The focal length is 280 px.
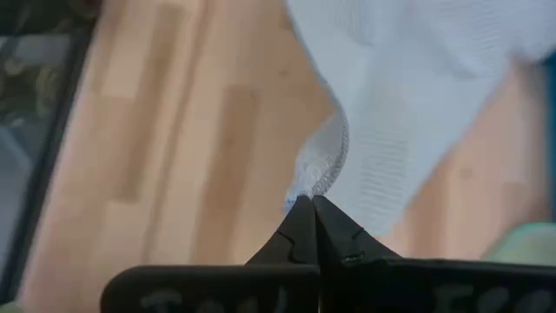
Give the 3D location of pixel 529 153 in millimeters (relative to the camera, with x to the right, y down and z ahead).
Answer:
(291, -5, 323)

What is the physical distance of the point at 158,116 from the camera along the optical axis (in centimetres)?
28.1

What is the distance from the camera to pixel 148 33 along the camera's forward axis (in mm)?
289

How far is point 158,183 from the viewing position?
0.273 meters

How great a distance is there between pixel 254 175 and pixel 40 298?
0.222 m

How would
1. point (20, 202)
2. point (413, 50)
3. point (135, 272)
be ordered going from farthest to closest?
1. point (413, 50)
2. point (20, 202)
3. point (135, 272)

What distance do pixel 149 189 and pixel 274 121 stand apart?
0.465ft

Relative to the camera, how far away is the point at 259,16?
0.999 feet

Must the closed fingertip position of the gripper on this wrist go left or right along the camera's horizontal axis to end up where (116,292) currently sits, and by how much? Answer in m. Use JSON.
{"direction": "left", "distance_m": 0.031}

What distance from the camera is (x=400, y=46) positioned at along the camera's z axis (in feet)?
1.013

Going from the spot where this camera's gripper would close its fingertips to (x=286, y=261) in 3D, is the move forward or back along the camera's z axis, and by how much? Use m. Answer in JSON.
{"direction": "back", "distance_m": 0.050}

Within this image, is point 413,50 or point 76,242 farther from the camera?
point 413,50

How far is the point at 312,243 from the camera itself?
0.232ft

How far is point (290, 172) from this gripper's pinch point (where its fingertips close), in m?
0.180

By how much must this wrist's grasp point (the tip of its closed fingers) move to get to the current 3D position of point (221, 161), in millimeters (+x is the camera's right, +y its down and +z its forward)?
(-70, -15, 173)

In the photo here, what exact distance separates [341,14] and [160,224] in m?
0.290

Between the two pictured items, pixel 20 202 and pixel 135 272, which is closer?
pixel 135 272

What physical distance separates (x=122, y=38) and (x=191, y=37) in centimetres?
7.0

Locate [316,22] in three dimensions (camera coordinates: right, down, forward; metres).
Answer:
(0.039, -0.147, 0.302)

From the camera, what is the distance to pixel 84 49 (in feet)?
0.917

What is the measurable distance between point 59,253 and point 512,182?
479mm

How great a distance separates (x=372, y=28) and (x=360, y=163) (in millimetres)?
152

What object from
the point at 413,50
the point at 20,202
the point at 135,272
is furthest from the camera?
the point at 413,50

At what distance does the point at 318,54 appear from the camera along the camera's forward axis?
0.299 metres

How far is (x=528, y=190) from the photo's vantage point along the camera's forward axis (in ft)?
1.041

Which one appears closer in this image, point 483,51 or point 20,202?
point 20,202

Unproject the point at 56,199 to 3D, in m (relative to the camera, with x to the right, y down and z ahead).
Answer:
(-0.211, 0.039, 0.261)
